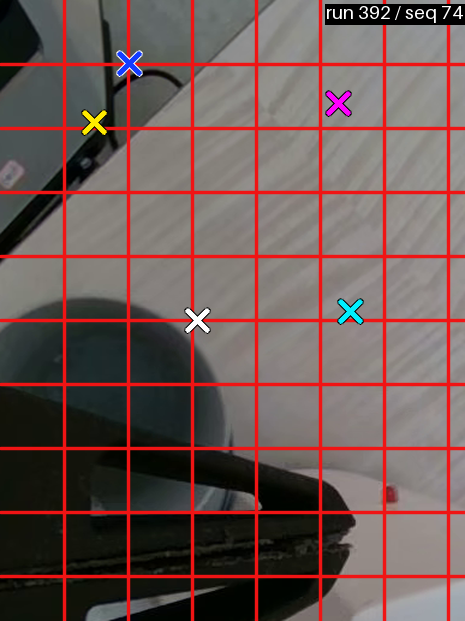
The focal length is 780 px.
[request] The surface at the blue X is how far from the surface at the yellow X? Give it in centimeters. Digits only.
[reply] 33.3
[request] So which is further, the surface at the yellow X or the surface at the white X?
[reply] surface at the yellow X
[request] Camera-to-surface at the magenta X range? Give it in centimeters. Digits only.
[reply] 43.5
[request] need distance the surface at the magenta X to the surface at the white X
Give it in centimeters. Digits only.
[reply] 13.8
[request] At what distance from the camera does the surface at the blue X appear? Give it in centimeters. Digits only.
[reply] 126.0
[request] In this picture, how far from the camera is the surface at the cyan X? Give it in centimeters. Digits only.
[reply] 41.7
